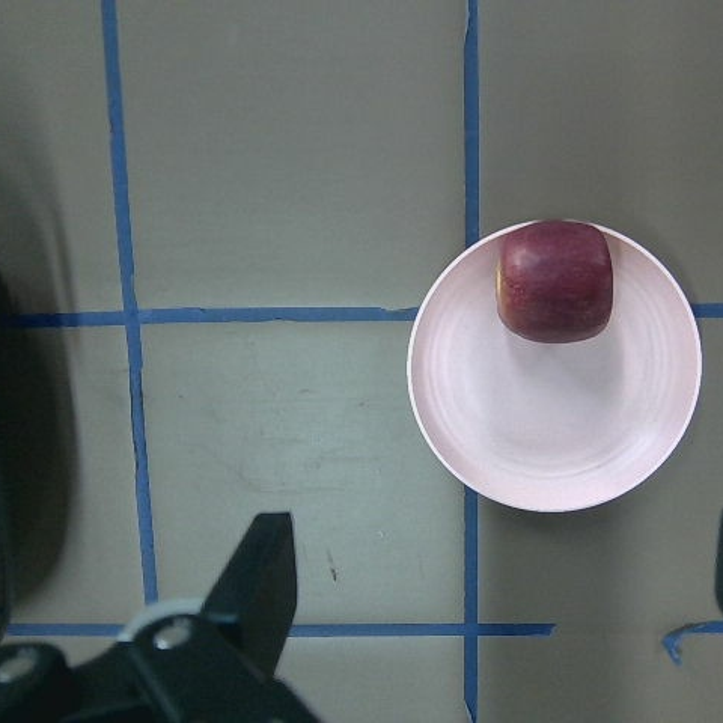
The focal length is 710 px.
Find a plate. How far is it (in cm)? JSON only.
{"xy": [555, 414], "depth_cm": 49.9}
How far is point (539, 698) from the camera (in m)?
0.54
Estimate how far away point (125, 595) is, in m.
0.53
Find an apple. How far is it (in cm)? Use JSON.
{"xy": [558, 280], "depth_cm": 41.2}
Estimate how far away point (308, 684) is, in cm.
53.7
